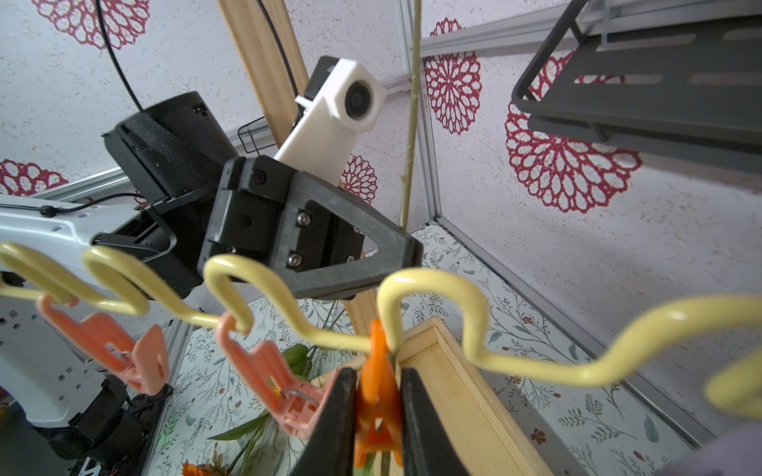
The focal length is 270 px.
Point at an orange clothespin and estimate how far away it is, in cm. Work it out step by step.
Location: (379, 404)
Opposite edges: (357, 393), (399, 392)
Size in the image = √((399 - 357)² + (393 - 392)²) = 42 px
Real size ≈ 1.3 cm
Depth = focal length × real size / size in the image = 270 × 1.3 / 42 = 8.4 cm
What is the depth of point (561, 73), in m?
0.289
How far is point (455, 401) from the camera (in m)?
0.399
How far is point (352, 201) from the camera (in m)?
0.135
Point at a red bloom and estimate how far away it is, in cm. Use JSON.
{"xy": [453, 78], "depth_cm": 55.1}
